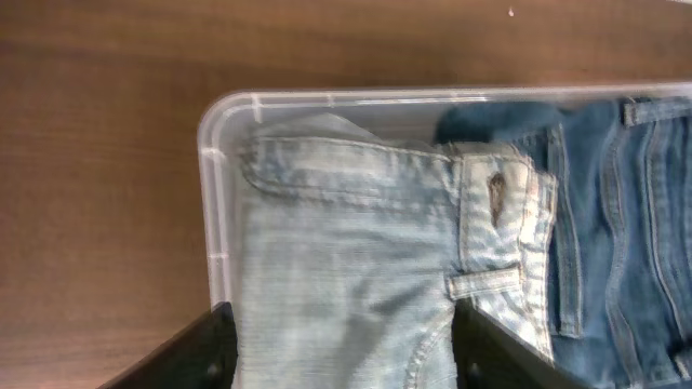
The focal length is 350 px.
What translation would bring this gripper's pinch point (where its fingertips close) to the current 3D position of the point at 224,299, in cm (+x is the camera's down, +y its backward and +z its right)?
(2.2, -9.2, -6.5)

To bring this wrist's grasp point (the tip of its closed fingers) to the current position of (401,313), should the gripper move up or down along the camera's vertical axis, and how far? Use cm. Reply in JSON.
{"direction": "down", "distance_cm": 3.8}

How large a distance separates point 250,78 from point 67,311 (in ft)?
0.835

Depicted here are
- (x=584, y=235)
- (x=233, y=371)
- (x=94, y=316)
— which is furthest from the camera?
(x=94, y=316)

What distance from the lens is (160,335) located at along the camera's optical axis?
30.0cm

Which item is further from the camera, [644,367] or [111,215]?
[111,215]

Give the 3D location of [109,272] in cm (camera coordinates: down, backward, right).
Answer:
(6.6, -29.6, -20.2)

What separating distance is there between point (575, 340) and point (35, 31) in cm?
49.2

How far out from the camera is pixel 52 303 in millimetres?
285

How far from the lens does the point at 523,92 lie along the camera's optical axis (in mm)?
228

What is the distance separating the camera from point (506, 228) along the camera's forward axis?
0.210 meters

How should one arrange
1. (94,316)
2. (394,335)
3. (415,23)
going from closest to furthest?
(394,335), (94,316), (415,23)

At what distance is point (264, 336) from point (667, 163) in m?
0.295

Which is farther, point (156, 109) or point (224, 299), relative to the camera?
point (156, 109)

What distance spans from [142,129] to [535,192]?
0.319m

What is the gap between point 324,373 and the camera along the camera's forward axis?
213 mm

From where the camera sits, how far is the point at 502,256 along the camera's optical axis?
21.4cm

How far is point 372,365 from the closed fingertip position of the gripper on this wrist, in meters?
0.140

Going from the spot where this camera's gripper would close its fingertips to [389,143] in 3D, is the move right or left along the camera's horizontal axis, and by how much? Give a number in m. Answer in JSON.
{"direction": "right", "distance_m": 0.028}

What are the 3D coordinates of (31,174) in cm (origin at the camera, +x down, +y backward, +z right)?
(-1.8, -29.1, -26.4)

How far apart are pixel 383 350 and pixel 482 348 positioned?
15.5 centimetres

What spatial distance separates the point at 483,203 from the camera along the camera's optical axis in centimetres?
20.4

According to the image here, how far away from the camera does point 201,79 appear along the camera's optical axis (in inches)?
12.81

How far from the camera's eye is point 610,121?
233 mm

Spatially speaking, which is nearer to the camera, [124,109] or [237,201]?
[237,201]

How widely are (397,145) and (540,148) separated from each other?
95 millimetres

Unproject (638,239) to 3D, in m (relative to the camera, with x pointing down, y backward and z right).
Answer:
(0.031, -0.246, 0.206)
